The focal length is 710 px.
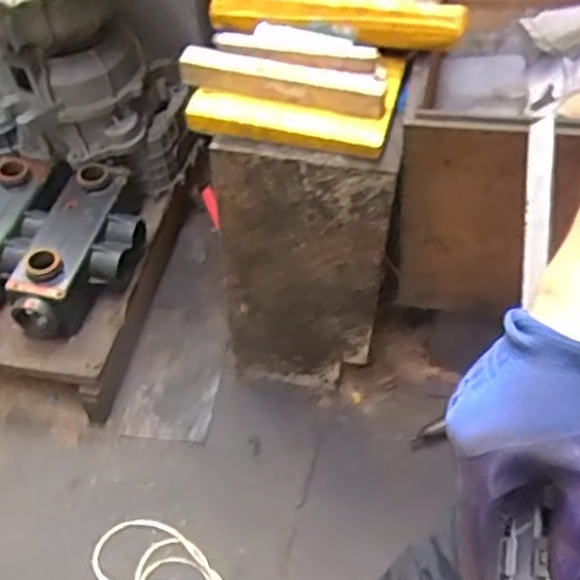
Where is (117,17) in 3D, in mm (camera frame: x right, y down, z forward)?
(-310, -488, 1304)

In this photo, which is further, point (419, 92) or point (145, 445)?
point (145, 445)

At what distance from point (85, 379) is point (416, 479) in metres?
0.622

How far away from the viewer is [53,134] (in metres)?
1.371

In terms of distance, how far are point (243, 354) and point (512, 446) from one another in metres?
1.025

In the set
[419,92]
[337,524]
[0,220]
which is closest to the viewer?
[419,92]

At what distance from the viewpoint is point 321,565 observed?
1177 mm

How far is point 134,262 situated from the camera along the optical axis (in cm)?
139.4

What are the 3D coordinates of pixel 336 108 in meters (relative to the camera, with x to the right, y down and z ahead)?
(0.062, -0.243, 0.976)

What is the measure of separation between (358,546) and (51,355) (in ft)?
2.109

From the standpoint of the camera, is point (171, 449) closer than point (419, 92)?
No

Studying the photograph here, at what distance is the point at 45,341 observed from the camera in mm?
1332

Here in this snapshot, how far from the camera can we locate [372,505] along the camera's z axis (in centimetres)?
124.3

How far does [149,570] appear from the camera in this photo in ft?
3.857

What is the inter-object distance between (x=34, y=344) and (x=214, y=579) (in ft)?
1.763

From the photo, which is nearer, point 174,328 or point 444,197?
point 444,197

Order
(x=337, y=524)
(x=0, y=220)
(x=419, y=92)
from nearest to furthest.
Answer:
(x=419, y=92) → (x=337, y=524) → (x=0, y=220)

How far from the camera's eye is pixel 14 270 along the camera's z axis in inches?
51.14

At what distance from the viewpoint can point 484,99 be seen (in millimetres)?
1291

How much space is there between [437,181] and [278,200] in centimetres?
22.7

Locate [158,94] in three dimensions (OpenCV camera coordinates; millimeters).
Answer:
(-268, -399, 1476)

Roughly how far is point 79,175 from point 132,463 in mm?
557

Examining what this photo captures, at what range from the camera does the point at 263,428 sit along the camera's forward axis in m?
1.358
